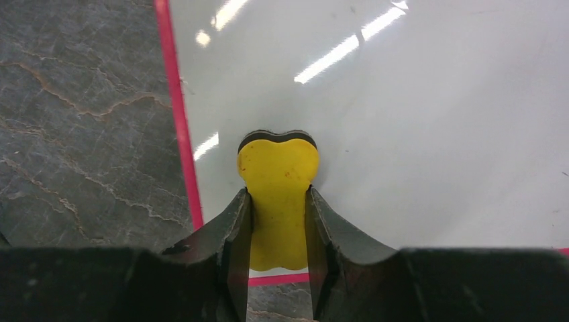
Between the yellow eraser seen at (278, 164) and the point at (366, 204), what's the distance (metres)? roughly 0.062 m
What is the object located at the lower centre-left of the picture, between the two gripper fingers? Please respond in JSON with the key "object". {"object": "a yellow item with a black layer along one end, resembling a whiteboard eraser"}
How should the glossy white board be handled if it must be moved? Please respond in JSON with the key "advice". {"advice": "Clear anything resting on it, grip it by its edges, and avoid scratching or bending the smooth surface."}
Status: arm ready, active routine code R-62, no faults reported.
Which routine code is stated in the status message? Routine code R-62
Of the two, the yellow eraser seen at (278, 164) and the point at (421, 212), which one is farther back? the point at (421, 212)
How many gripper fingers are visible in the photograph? Two gripper fingers are visible.
